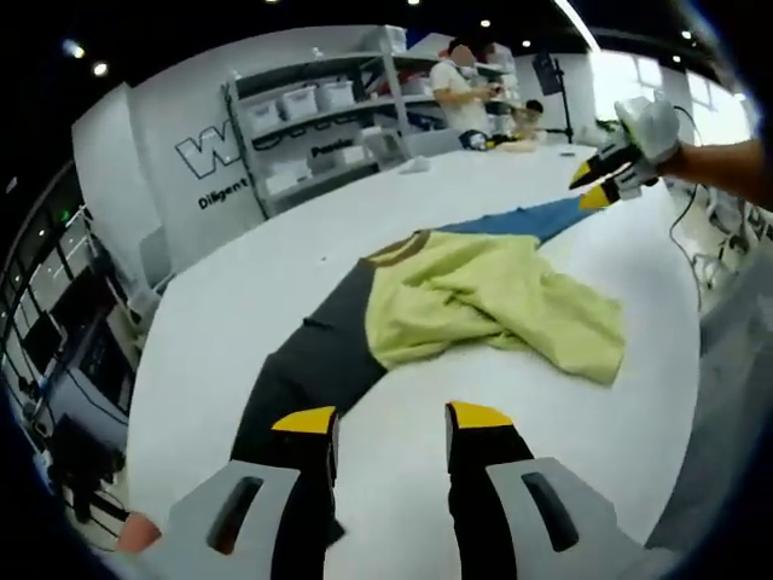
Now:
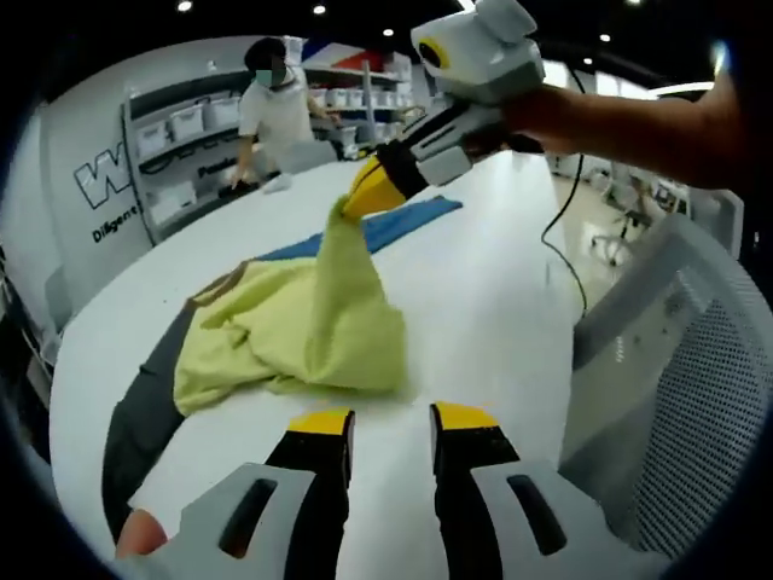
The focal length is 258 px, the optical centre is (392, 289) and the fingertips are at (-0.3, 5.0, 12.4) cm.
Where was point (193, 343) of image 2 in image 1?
[400, 297]
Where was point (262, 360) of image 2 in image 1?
[491, 316]
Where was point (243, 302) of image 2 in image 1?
[441, 266]
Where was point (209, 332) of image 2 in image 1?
[413, 289]
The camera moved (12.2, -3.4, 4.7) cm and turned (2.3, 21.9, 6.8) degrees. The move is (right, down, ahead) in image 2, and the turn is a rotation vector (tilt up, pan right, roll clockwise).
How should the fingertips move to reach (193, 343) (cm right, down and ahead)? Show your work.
Match in image 1: (400, 297)
Lens distortion: too large to triangulate
Estimated depth ≈ 21.5 cm
Right of the camera ≈ -21.7 cm
Down from the camera ≈ 5.9 cm
From the fingertips = (right, down, depth) - fingertips = (-21.7, 5.9, 21.5) - (-0.3, 5.0, 12.4) = (-21.4, 0.9, 9.1) cm
Is that point where the fingertips would close? no
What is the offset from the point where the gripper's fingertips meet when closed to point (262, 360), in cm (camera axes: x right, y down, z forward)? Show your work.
Match in image 1: (491, 316)
Lens distortion: too large to triangulate
Estimated depth ≈ 21.0 cm
Right of the camera ≈ -12.0 cm
Down from the camera ≈ 6.6 cm
From the fingertips = (right, down, depth) - fingertips = (-12.0, 6.6, 21.0) - (-0.3, 5.0, 12.4) = (-11.7, 1.6, 8.6) cm
Is that point where the fingertips would close? no
